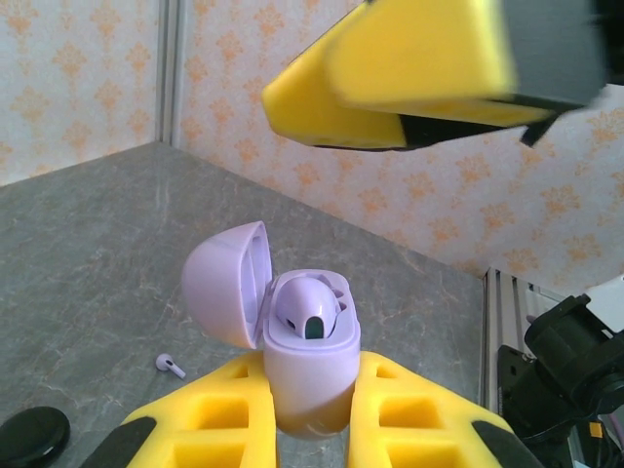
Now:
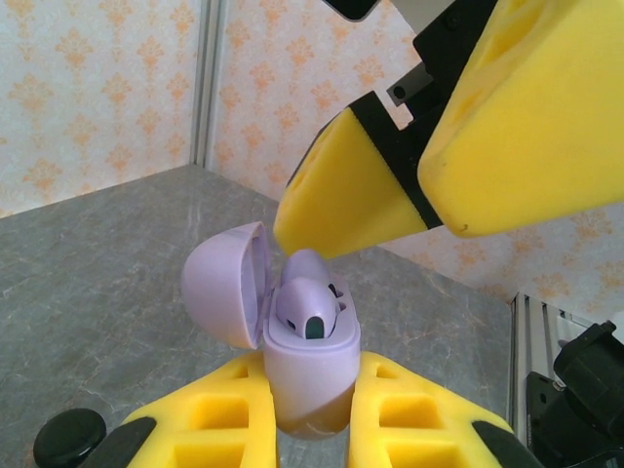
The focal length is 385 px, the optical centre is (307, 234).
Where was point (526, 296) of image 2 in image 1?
[498, 271]
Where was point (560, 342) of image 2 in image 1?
[528, 315]
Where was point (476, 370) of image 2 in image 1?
[449, 345]
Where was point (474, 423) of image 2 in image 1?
on the gripper
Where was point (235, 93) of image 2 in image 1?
[201, 65]
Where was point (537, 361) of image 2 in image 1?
[508, 334]
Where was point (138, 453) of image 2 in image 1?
on the gripper
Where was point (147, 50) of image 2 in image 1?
[102, 16]
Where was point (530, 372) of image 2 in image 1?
[501, 346]
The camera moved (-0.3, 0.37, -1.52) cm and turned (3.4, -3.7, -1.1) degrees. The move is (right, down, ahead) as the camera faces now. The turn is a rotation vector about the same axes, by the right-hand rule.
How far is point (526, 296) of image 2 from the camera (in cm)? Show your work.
Match in image 1: (498, 271)
Lens distortion: small
Without the rotation = (498, 271) rotated by (-3.4, 3.7, 1.1) degrees = (531, 300)
Disparity in x = 531 - 526 = 5 px, too small to triangulate
Depth ≈ 67.8 cm
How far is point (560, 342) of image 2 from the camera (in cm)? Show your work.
Match in image 1: (528, 315)
Lens distortion: small
Without the rotation = (528, 315) rotated by (-3.4, 3.7, 1.1) degrees = (564, 348)
Disparity in y = 348 - 342 = 6 px, too small to triangulate
Depth ≈ 57.6 cm
